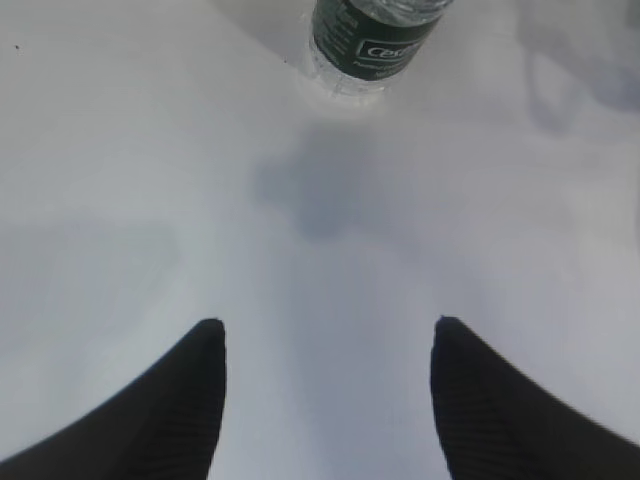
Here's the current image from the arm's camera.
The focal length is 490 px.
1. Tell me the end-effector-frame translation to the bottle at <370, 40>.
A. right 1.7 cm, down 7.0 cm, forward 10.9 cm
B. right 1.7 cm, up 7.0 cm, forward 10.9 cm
B. right 1.7 cm, up 7.0 cm, forward 10.9 cm
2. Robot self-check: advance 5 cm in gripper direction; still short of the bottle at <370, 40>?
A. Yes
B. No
A. Yes
